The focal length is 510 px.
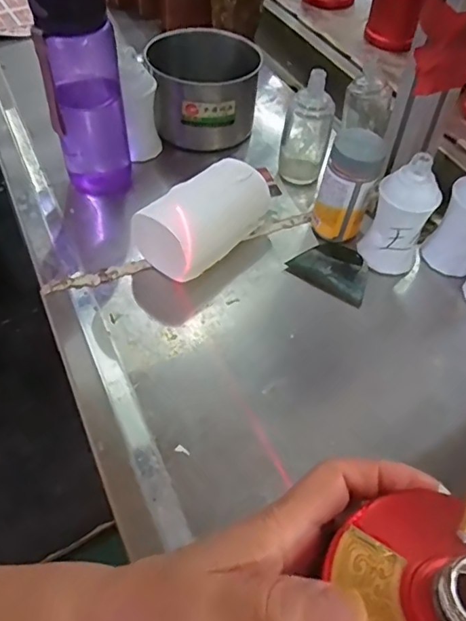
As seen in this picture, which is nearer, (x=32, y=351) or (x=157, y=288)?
(x=157, y=288)

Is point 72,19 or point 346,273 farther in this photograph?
point 346,273

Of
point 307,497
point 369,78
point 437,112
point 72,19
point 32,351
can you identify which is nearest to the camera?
point 307,497

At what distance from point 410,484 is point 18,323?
105.9 cm

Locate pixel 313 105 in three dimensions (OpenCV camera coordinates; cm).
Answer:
(8.6, -22.1, 55.1)

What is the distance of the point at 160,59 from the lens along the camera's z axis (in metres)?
0.623

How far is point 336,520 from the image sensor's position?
0.709ft

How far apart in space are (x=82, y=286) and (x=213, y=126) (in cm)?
26.4

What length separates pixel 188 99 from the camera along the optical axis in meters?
0.581

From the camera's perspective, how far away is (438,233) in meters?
0.515

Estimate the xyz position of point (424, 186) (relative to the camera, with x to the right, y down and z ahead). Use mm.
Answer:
(173, -111, 461)

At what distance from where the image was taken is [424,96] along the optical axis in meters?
0.477

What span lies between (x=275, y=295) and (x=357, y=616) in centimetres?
52.1

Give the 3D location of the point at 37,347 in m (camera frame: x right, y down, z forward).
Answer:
(-0.422, 0.080, 1.105)

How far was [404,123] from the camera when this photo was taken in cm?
50.7

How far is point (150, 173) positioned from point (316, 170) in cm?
20.1

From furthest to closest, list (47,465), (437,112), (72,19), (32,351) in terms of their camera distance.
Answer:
(32,351) > (47,465) > (437,112) > (72,19)

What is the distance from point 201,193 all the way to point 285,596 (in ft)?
1.323

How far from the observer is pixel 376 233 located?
504mm

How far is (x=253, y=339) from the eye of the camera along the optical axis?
698 mm

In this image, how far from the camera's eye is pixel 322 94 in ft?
1.786

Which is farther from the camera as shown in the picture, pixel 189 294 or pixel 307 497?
pixel 189 294

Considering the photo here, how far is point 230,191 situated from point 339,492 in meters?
0.352
